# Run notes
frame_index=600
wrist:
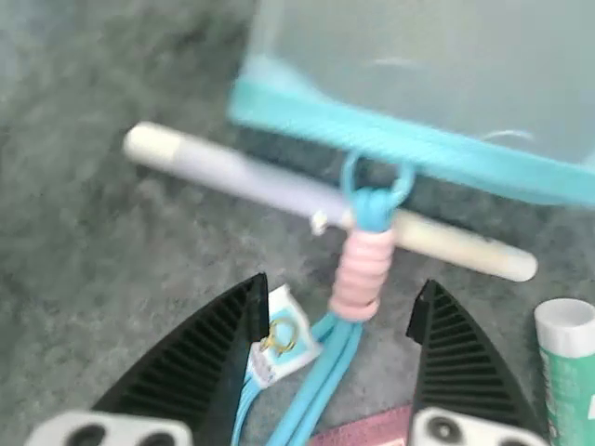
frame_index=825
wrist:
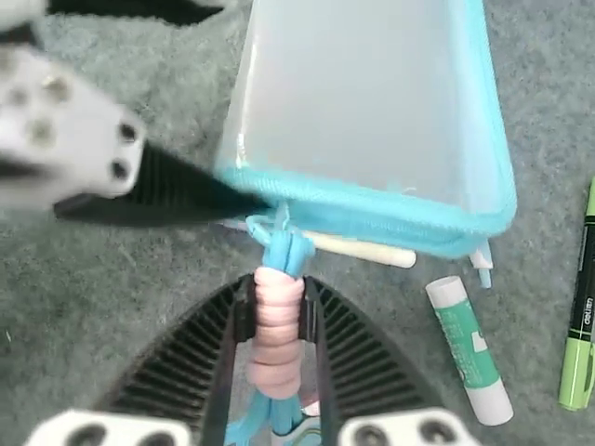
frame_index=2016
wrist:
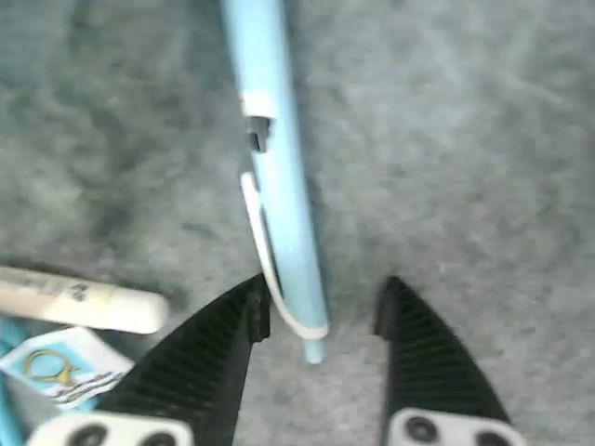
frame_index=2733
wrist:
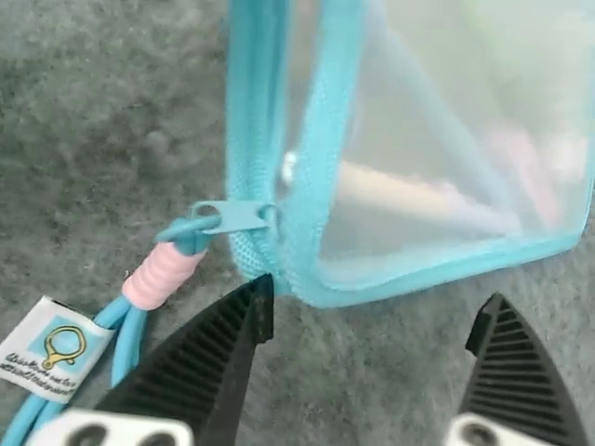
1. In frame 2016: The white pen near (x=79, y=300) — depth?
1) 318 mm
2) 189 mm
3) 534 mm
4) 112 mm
4)
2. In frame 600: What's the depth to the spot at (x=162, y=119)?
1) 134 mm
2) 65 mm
1)
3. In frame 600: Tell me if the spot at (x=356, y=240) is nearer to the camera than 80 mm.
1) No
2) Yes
1)
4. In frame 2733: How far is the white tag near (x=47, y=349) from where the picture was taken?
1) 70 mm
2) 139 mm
2)
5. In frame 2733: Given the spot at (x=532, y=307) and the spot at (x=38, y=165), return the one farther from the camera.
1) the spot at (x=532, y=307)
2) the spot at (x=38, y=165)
1)
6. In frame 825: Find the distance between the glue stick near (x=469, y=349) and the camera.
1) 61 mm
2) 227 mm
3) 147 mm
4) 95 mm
2)
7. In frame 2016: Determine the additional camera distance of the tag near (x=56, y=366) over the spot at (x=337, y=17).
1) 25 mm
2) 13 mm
1)
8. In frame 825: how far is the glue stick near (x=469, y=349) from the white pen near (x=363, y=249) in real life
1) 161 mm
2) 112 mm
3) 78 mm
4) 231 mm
3)
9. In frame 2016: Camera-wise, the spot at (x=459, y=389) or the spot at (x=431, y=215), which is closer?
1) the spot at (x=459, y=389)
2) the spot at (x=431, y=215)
1)
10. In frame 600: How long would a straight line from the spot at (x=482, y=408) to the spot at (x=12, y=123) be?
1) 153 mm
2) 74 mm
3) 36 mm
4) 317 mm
1)
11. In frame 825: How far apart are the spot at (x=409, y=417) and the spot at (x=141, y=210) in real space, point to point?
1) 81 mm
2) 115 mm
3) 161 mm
1)
